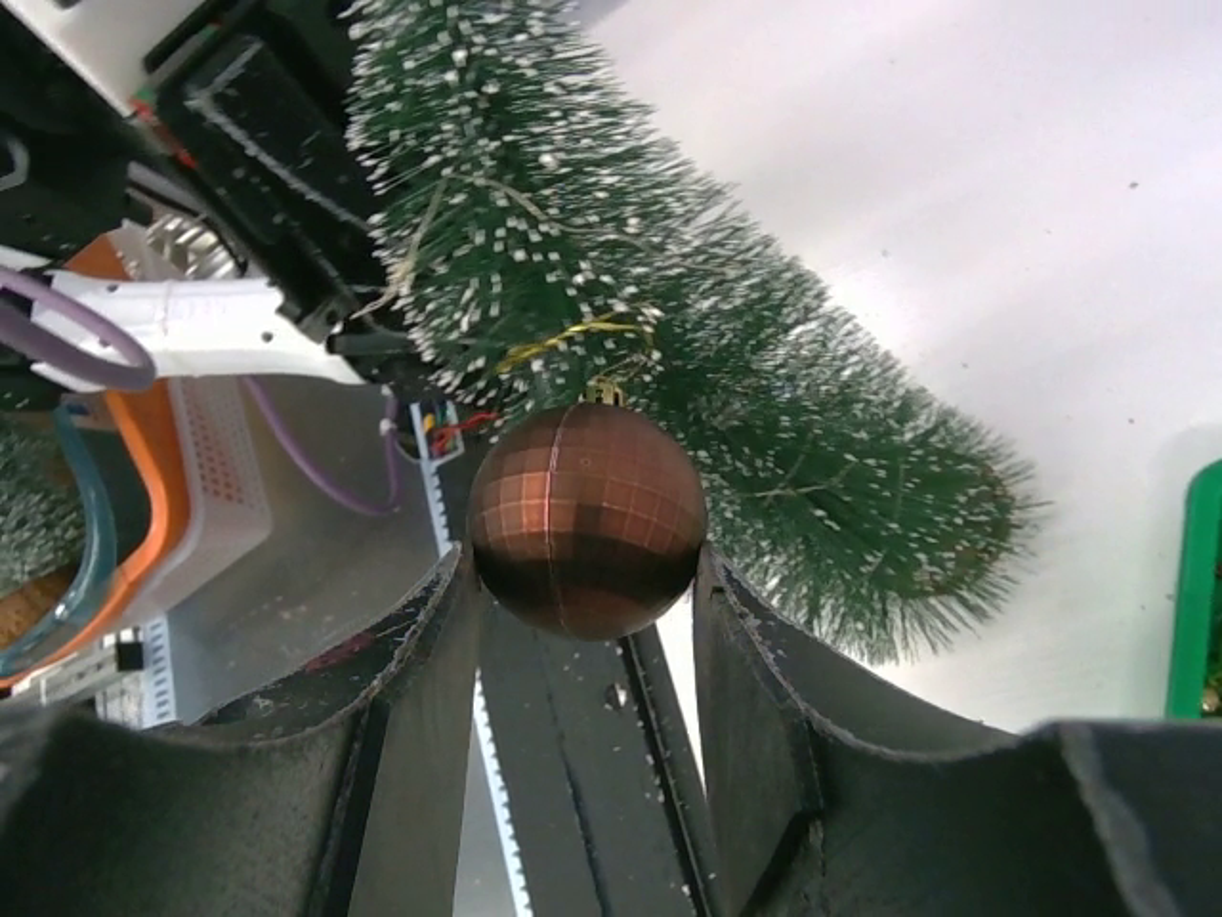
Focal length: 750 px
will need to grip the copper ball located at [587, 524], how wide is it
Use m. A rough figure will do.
approx. 0.04 metres

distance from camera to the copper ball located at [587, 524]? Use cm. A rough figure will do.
approx. 13 centimetres

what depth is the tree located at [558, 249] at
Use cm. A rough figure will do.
approx. 16 centimetres

